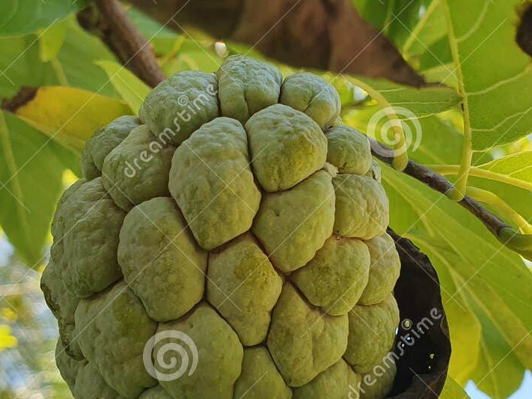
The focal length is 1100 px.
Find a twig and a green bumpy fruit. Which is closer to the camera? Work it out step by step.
Twig: pixel (447, 192), depth ≈ 24.0 cm
Green bumpy fruit: pixel (222, 275), depth ≈ 19.0 cm
Compare the depths: 19.0 < 24.0
Closer to the camera: green bumpy fruit
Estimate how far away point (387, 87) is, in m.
0.226
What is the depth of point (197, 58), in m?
0.314
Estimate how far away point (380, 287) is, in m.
0.200
